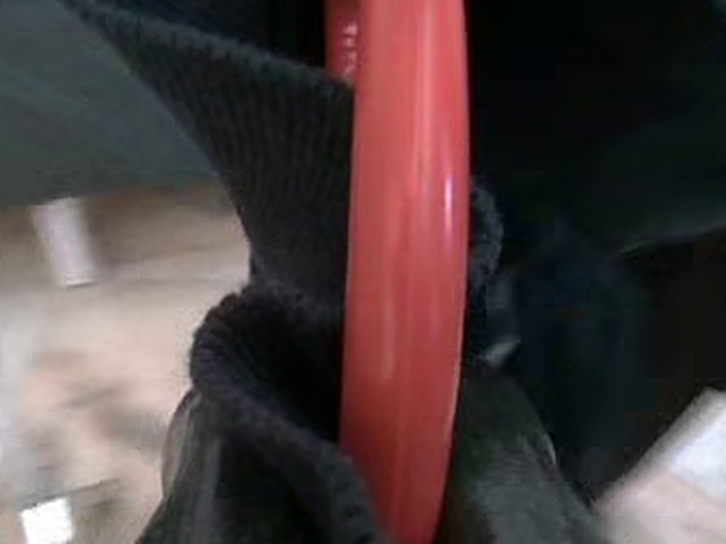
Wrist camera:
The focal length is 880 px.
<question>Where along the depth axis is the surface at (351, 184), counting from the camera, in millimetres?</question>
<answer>About 63 millimetres from the camera.</answer>
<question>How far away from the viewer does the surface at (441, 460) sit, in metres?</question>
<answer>It's about 0.062 metres away.</answer>
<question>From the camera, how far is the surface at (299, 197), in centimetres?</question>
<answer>About 7.1 centimetres from the camera.</answer>
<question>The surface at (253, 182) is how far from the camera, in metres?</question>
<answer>It's roughly 0.072 metres from the lens.</answer>
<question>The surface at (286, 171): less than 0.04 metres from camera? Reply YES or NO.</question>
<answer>NO.</answer>
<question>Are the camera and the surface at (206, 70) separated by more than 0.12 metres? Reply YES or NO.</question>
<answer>NO.</answer>
